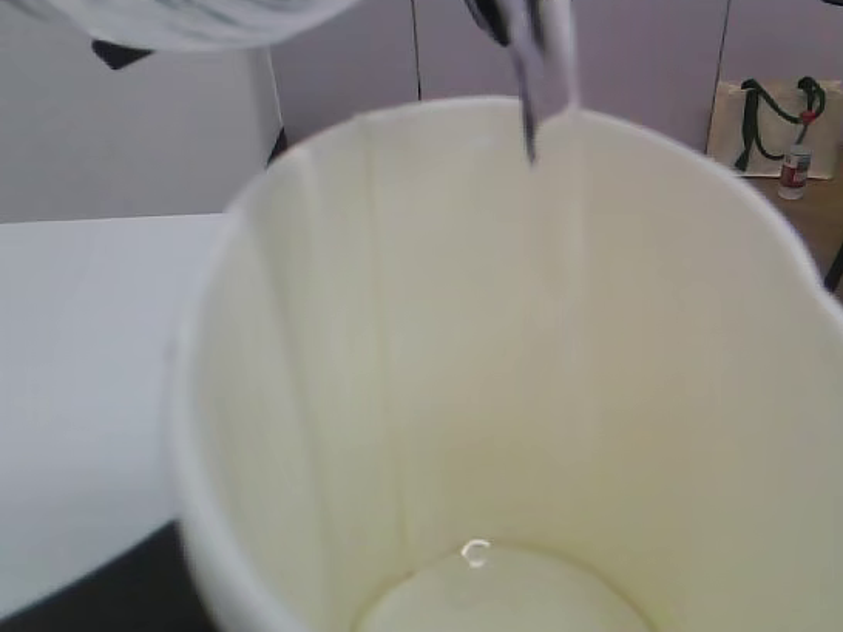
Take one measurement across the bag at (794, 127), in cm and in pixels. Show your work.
Real size: about 32.9 cm
Opposite edges: (713, 125), (841, 129)
Size in the image = sqrt((841 - 713)^2 + (129 - 125)^2) = 128 px
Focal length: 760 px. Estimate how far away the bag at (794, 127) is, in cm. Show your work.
Depth = focal length * real size / size in the image = 760 * 32.9 / 128 = 195.3 cm
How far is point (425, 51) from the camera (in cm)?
196.6
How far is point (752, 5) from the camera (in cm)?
194.2
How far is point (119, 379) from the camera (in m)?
0.351
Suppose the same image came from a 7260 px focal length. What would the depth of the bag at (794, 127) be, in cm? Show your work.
Depth = focal length * real size / size in the image = 7260 * 32.9 / 128 = 1866.0 cm
